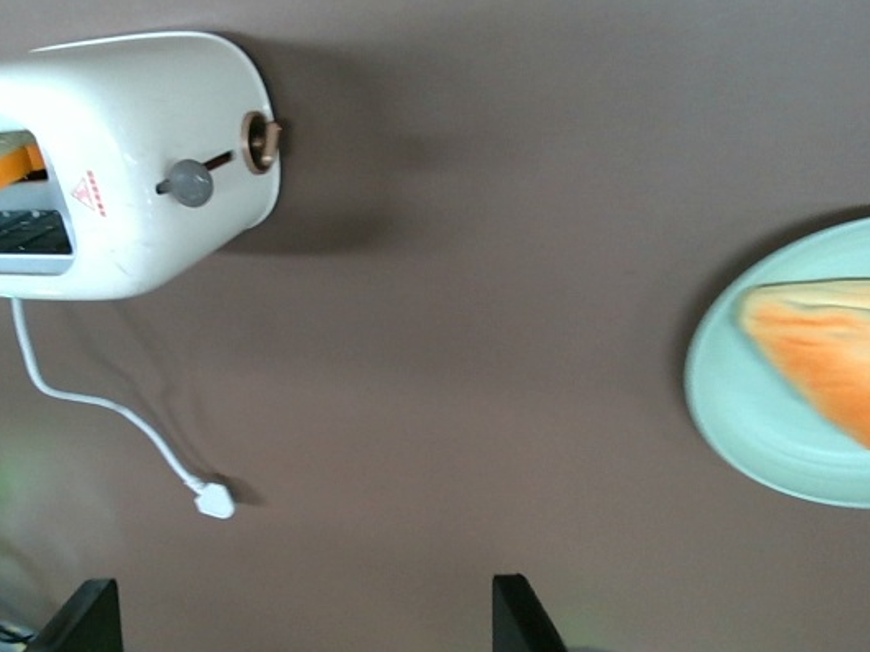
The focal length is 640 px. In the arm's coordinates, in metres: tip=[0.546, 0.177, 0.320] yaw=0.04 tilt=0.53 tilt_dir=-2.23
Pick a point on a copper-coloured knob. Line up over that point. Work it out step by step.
Copper-coloured knob: at (260, 142)
Going straight down, the gripper lands at: (509, 201)
Error right in the image ≈ -0.156 m
Error up in the image ≈ 0.039 m
Image right, in the arm's axes = (cos(yaw), sin(yaw)) = (cos(0.04), sin(0.04)) = (0.999, 0.040)
Image up, in the arm's axes = (-sin(yaw), cos(yaw)) = (-0.040, 0.999)
Move = error right · image right + error up · image up = -0.156 · (0.999, 0.040) + 0.039 · (-0.040, 0.999) = (-0.157, 0.033) m
Goal = tip + move = (0.546, 0.177) + (-0.157, 0.033) = (0.389, 0.210) m
Length of the move = √((-0.157)² + 0.033²) = 0.160 m
Lined up before moving (within 0.02 m)? 0.160 ≥ 0.02, so no
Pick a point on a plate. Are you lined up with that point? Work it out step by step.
Plate: at (739, 404)
Going straight down, the gripper lands at: (509, 201)
Error right in the image ≈ 0.163 m
Error up in the image ≈ -0.121 m
Image right, in the arm's axes = (cos(yaw), sin(yaw)) = (cos(0.04), sin(0.04)) = (0.999, 0.040)
Image up, in the arm's axes = (-sin(yaw), cos(yaw)) = (-0.040, 0.999)
Move = error right · image right + error up · image up = 0.163 · (0.999, 0.040) + (-0.121) · (-0.040, 0.999) = (0.168, -0.114) m
Goal = tip + move = (0.546, 0.177) + (0.168, -0.114) = (0.714, 0.063) m
Length of the move = √(0.168² + (-0.114)²) = 0.203 m
Lined up (within 0.02 m)? 0.203 ≥ 0.02, so no
